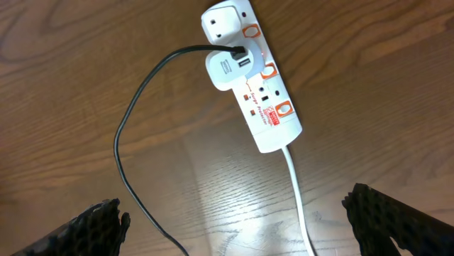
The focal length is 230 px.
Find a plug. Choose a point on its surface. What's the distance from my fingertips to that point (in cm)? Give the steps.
Where the fingertips would meet: pixel (224, 211), depth ≈ 9.5 cm
Plug: pixel (221, 22), depth ≈ 29.4 cm
Forward = object depth − fingertip depth = 29.4 − 9.5 = 19.9 cm
Right of the fingertips ≈ -0.4 cm
Down from the fingertips ≈ -16.8 cm
Total distance = √(forward² + right² + down²) = √(19.9² + (-0.4)² + (-16.8)²) = 26.0 cm
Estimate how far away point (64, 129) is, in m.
0.396
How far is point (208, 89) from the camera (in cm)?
34.4
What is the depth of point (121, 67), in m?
0.360
